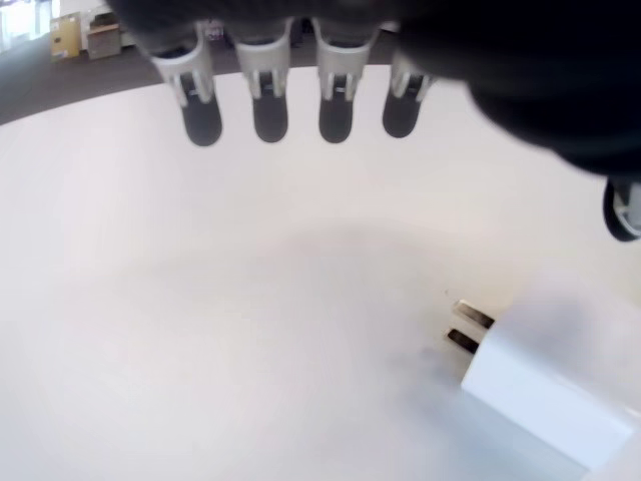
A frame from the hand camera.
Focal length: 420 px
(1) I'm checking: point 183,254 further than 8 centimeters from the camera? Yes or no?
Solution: yes
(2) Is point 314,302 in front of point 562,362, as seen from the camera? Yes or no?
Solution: no
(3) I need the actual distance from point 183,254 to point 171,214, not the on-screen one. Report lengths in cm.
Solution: 3.7 centimeters
